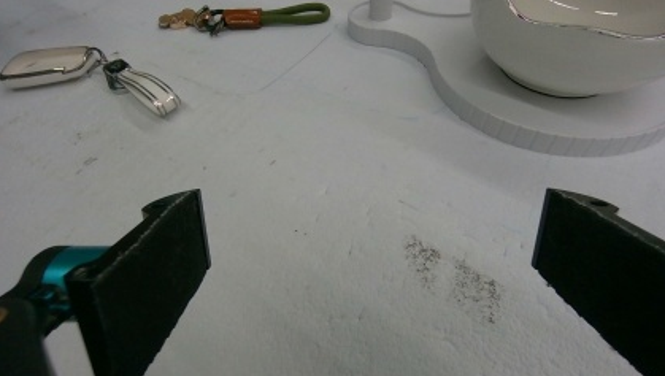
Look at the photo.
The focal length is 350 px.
How far away does point (499, 35) sit from the point where this was shot?
20.2 cm
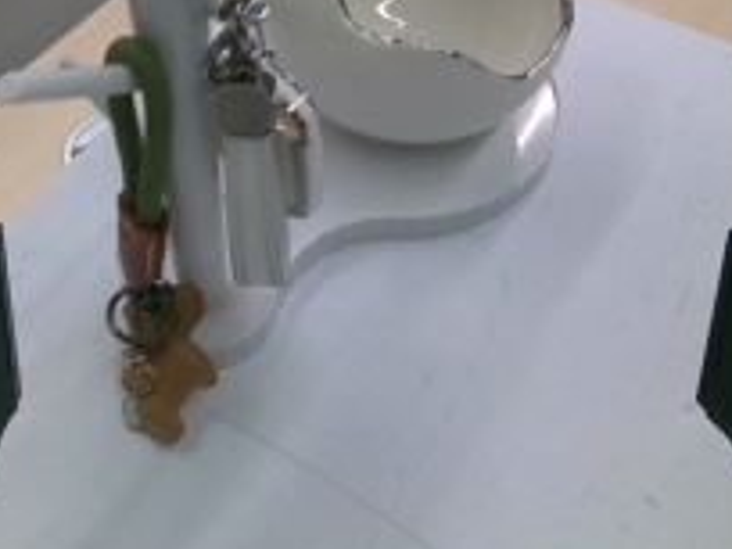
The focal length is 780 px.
How far away does point (654, 95) sit from the point where this was shot?
41.1 cm
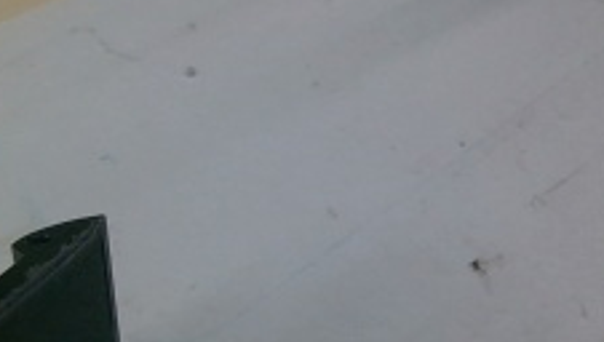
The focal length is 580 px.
How far away does point (142, 44) sit from the point where this was shot?
28.9 cm
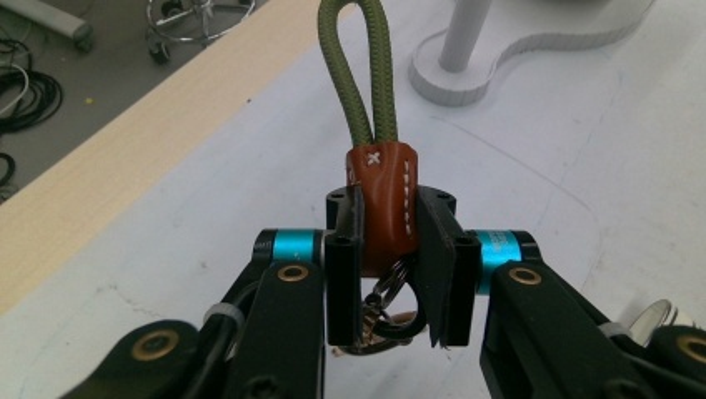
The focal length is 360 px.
How far away does point (355, 220) sit from the point where this was shot?
8.7 cm
